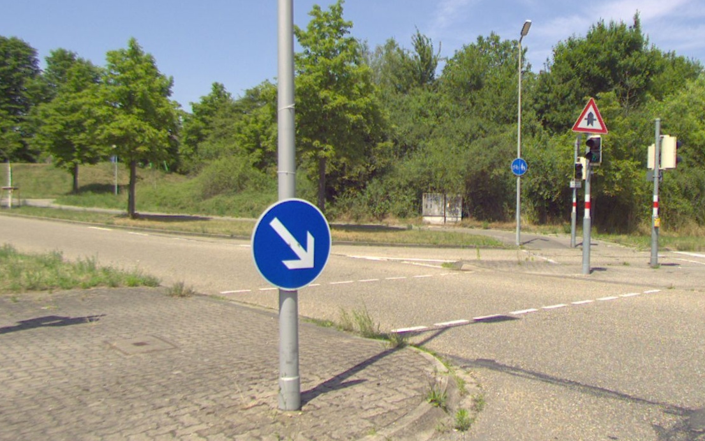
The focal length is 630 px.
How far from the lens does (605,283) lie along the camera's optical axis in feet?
38.8

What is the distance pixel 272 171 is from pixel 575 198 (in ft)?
61.2

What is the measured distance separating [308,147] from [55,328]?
18.4 metres

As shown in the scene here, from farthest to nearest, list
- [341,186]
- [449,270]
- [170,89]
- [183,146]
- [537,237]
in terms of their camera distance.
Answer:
[170,89]
[183,146]
[341,186]
[537,237]
[449,270]

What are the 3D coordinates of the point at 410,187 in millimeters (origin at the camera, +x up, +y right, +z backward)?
(1712, 3148, -33609)

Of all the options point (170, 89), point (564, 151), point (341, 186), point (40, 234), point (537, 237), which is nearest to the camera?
point (40, 234)

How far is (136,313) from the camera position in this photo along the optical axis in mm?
8762

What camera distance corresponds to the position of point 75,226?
28.6 meters

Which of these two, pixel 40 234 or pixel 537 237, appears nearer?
pixel 40 234

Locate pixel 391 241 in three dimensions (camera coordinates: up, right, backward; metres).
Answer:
(-0.74, 1.45, -23.01)

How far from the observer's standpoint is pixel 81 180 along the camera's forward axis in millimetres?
55662

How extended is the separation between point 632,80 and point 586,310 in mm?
31255

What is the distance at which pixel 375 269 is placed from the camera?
570 inches

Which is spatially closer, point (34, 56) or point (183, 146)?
point (183, 146)

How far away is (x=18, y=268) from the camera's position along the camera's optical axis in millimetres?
12395

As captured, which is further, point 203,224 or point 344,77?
point 203,224

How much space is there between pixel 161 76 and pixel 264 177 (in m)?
27.9

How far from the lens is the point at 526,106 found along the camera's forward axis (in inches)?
1409

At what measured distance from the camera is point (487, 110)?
35.5 meters

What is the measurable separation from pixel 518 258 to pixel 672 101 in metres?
22.3

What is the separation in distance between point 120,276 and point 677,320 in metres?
9.00

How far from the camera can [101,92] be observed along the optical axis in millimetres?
29072

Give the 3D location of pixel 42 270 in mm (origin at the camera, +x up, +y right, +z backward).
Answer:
(-876, -5568, -11985)
